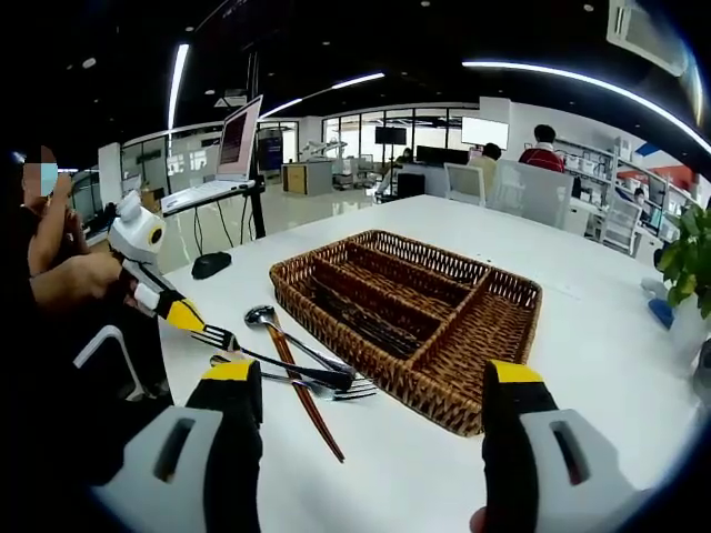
What's the camera depth reading for the fork near (x=289, y=366) in inches? Tell me briefly.
=> Approximately 8.8 inches.
Who's closer to the camera, the surface at (x=314, y=449) or the tray near (x=506, y=333)? Tell me briefly.
=> The closer one is the surface at (x=314, y=449).
From this vantage point, how far off is the surface at (x=547, y=245) in inches? Tell me briefly.
=> 22.8 inches, roughly.
Ranking the surface at (x=361, y=212) and the surface at (x=316, y=426) by distance from the camera, which comes out farther? Tell me briefly.
=> The surface at (x=361, y=212), I'd say.
In the actual world, the surface at (x=547, y=245) is how far from the fork near (x=289, y=366) in inches? Tell me briefly.
=> Somewhere around 29.6 inches.
How far away does the surface at (x=501, y=228) sit from the point where this was shot in inches? Tell me briefly.
=> It's about 28.0 inches away.
Based on this photo, what's the distance between the tray near (x=506, y=333) and the surface at (x=314, y=449) in inches? Tell me briefly.
=> ~10.6 inches
